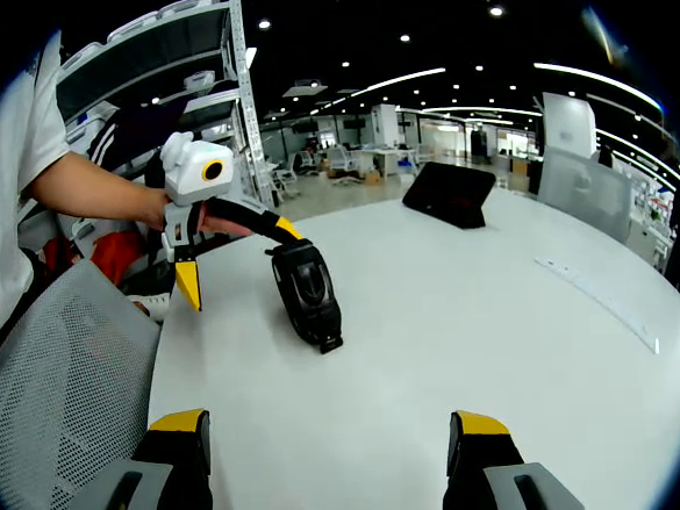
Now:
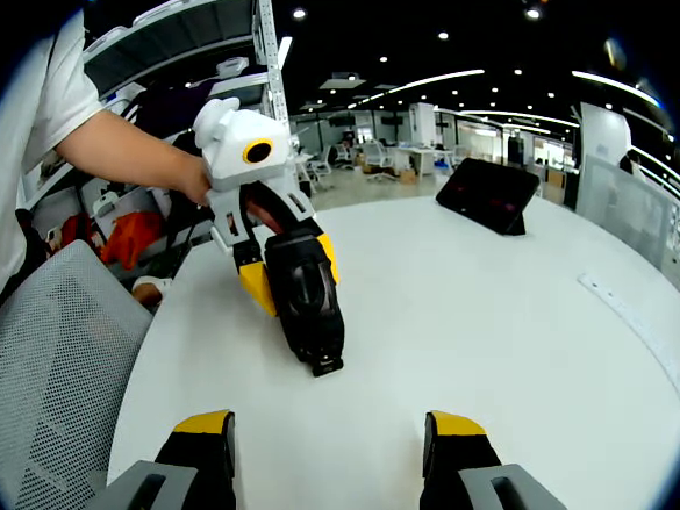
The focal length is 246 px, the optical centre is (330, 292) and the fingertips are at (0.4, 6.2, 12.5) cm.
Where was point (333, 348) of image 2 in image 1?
[334, 330]
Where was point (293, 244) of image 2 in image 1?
[298, 251]
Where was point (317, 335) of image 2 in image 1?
[321, 320]
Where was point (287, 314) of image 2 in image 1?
[297, 306]
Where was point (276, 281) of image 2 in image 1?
[287, 280]
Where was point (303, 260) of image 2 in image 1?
[308, 263]
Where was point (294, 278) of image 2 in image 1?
[303, 277]
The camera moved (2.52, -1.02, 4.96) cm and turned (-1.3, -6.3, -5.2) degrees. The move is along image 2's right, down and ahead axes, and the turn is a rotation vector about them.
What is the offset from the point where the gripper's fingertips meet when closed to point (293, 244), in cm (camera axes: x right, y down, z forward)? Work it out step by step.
Same point in image 1: (298, 251)
Lens distortion: small
Corrected for the turn = (298, 251) rotated by (1.3, 6.3, 5.2) degrees = (329, 244)
Parallax in x = 329 − 293 = 36 px
Pixels from centre = 329 − 330 = -1 px
Depth = (focal length × move right − pixels from centre × move ahead) / parallax = (246 × 2.52 − (-1) × 4.96) / 36 = (619.92 − (-4.96)) / 36 = 624.88 / 36 = 17.4 cm
Right of the camera = (x − centre x) × depth / focal length = (293 − 330) × 17.4 / 246 = -2.6 cm
Down from the camera = (y − centre y) × depth / focal length = (244 − 292) × 17.4 / 246 = -3.4 cm
From the fingertips = (right, down, depth) − fingertips = (-2.6, -3.4, 17.4) − (0.4, 6.2, 12.5) = (-3.0, -9.6, 4.9) cm
Would the fingertips close on that exact spot? no
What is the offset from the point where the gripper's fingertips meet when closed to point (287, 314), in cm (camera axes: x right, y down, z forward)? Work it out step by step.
Same point in image 1: (297, 306)
Lens distortion: small
Corrected for the turn = (297, 306) rotated by (1.3, 6.3, 5.2) degrees = (323, 299)
Parallax in x = 323 − 287 = 36 px
Pixels from centre = 323 − 330 = -7 px
Depth = (focal length × move right − pixels from centre × move ahead) / parallax = (246 × 2.52 − (-7) × 4.96) / 36 = (619.92 − (-34.72)) / 36 = 654.64 / 36 = 18.2 cm
Right of the camera = (x − centre x) × depth / focal length = (287 − 330) × 18.2 / 246 = -3.2 cm
Down from the camera = (y − centre y) × depth / focal length = (314 − 292) × 18.2 / 246 = 1.6 cm
From the fingertips = (right, down, depth) − fingertips = (-3.2, 1.6, 18.2) − (0.4, 6.2, 12.5) = (-3.6, -4.6, 5.7) cm
Would the fingertips close on that exact spot? no
